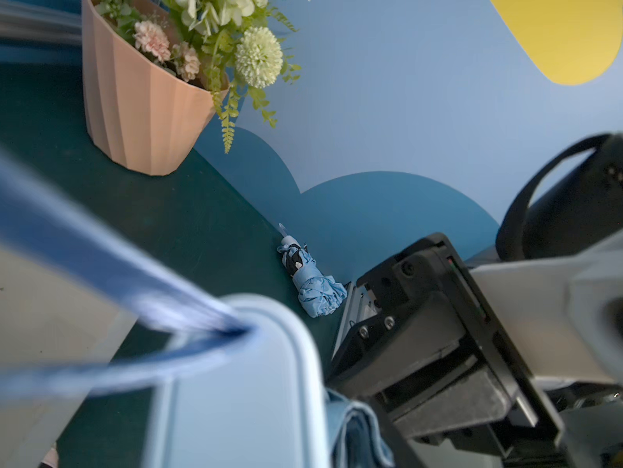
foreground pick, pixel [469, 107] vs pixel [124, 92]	Pixel [124, 92].
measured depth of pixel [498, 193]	55.2 cm.
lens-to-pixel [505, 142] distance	50.9 cm.
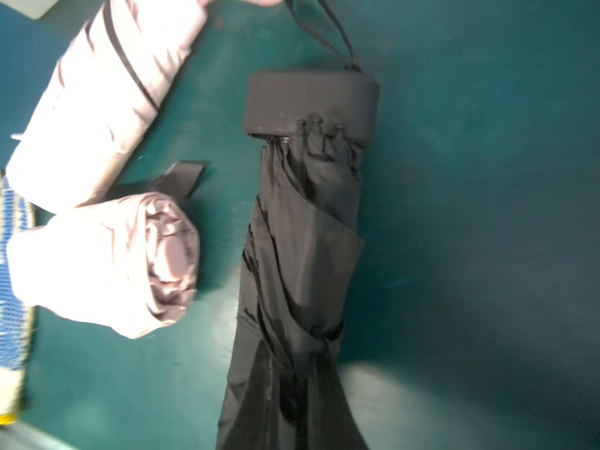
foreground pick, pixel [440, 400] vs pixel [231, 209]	Pixel [440, 400].
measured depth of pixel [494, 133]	11.7 cm.
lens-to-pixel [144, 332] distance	13.4 cm.
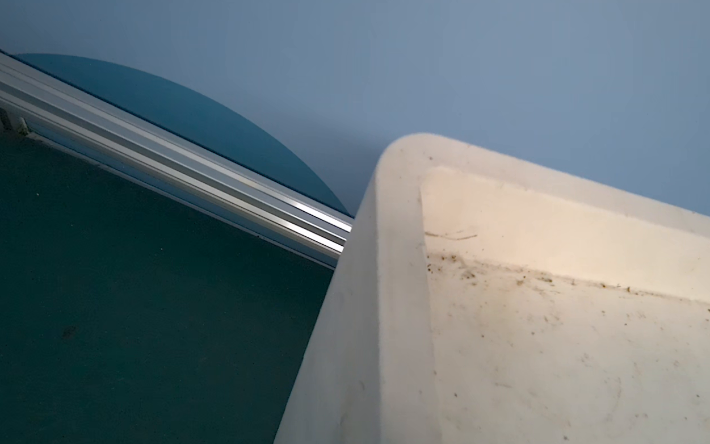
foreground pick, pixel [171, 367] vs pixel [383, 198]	Pixel [383, 198].
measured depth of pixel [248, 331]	35.8 cm.
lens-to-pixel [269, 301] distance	38.3 cm.
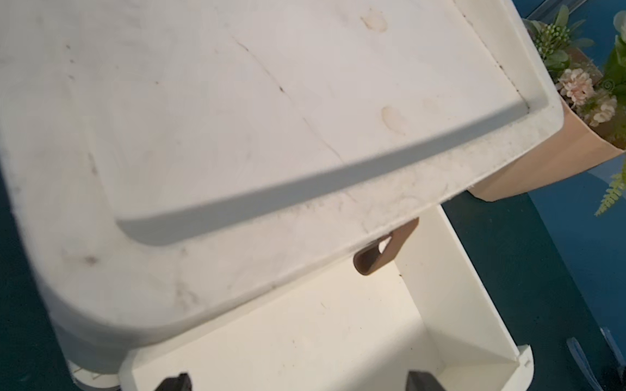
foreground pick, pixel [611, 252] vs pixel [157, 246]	Pixel [157, 246].
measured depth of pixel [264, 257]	9.2 cm.
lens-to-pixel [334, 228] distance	10.6 cm.
